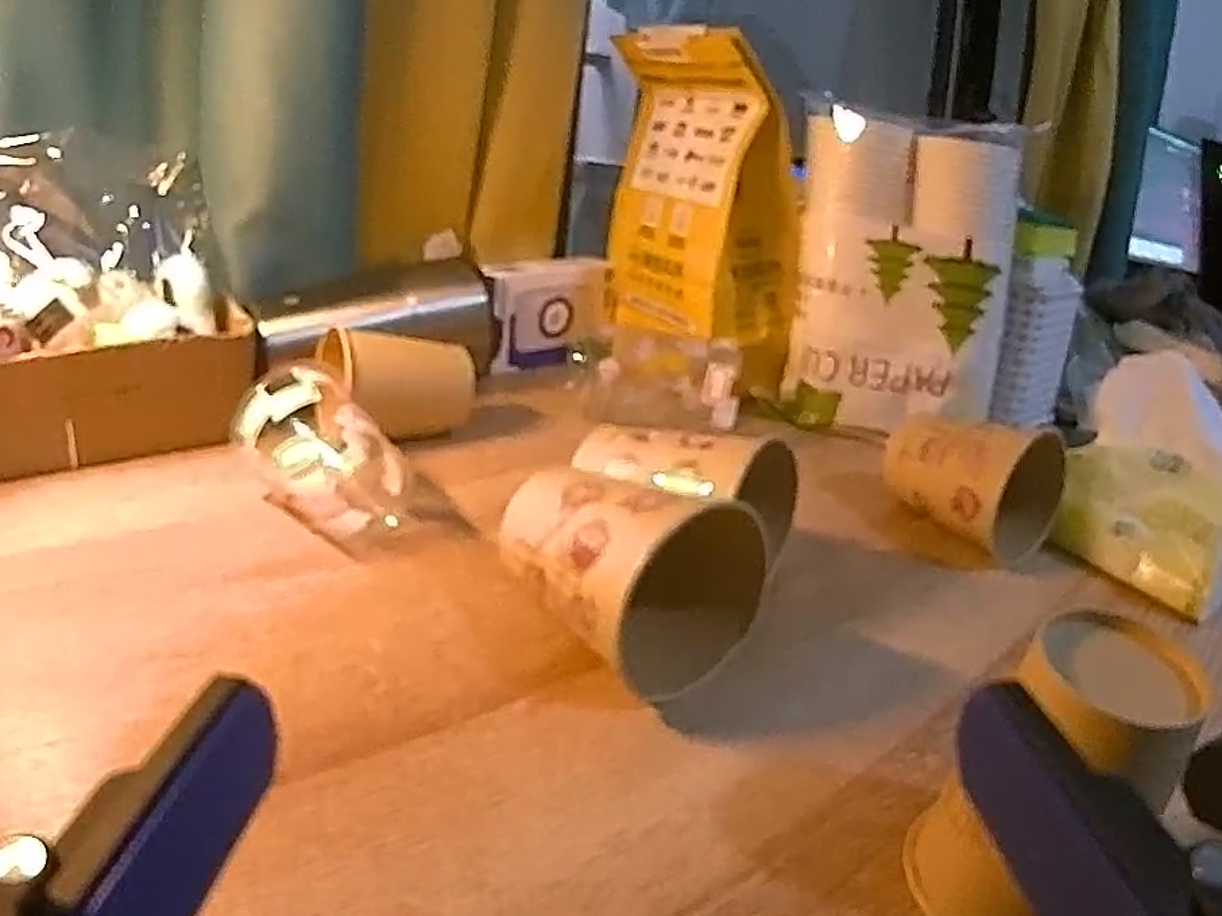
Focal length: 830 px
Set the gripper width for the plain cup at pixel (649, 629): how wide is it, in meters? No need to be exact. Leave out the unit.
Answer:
0.06
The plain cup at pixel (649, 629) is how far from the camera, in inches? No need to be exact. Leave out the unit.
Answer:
12
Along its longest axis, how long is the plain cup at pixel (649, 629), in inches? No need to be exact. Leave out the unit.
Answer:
4
